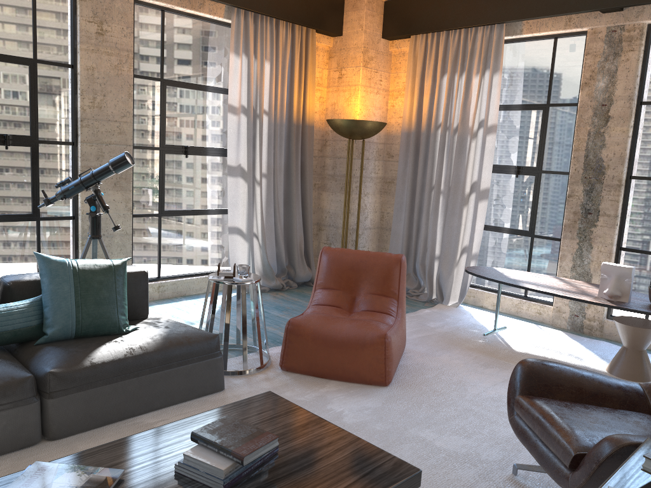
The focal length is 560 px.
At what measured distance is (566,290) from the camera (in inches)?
173

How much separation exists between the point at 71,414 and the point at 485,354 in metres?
2.94

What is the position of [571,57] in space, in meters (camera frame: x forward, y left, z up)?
(5.15, -2.25, 1.70)

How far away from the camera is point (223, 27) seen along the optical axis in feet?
18.3

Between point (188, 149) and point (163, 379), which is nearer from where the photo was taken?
point (163, 379)

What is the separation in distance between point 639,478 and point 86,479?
5.72 ft

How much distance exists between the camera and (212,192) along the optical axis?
5.76m

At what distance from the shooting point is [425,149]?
6017 mm

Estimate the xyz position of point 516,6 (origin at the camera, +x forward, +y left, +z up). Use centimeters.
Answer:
(520, -176, 219)

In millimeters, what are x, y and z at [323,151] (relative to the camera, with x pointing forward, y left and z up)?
(6665, 26, 1094)

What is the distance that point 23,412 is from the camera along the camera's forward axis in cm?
264

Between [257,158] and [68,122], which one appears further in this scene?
[257,158]

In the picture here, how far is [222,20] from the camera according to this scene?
18.0 feet

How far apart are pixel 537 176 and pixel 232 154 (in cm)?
298

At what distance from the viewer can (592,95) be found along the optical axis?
195 inches

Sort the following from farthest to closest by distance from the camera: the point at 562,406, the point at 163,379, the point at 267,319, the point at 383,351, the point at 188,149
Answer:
the point at 188,149
the point at 267,319
the point at 383,351
the point at 163,379
the point at 562,406

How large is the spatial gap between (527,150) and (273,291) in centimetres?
295

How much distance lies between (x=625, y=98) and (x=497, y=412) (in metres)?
3.05

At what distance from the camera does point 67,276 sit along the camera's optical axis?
3101mm

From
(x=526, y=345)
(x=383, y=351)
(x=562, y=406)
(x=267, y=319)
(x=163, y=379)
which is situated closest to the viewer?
(x=562, y=406)

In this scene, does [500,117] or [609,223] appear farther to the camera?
[500,117]

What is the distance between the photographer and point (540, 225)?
5457 millimetres

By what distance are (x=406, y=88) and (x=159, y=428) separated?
16.1 feet
